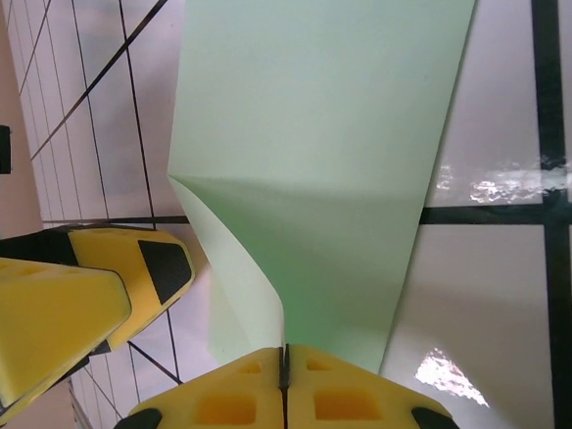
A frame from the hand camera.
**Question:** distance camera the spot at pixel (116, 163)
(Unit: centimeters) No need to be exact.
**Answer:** 26

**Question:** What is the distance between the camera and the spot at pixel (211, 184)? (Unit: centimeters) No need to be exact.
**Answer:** 16

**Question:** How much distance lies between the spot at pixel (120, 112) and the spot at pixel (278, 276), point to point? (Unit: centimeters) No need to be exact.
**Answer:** 17

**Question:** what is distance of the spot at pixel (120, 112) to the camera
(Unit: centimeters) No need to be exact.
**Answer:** 24

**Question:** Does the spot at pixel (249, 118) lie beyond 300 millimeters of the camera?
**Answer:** No

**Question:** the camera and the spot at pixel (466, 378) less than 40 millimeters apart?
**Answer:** No

